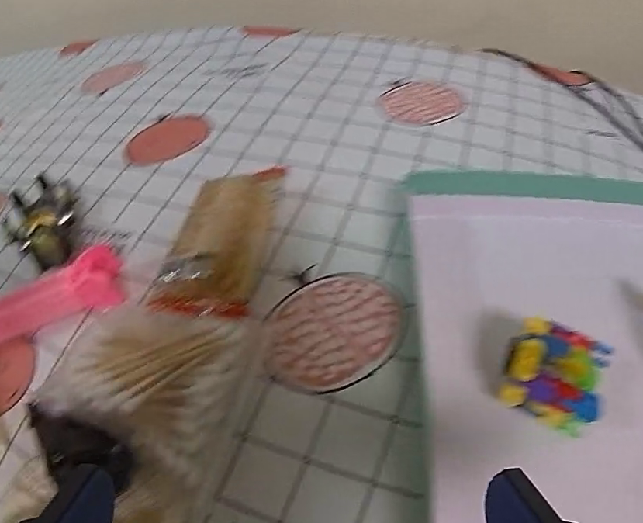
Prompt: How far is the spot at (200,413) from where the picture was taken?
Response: 172mm

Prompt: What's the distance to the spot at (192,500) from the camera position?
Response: 157mm

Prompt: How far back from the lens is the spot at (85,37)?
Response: 599mm

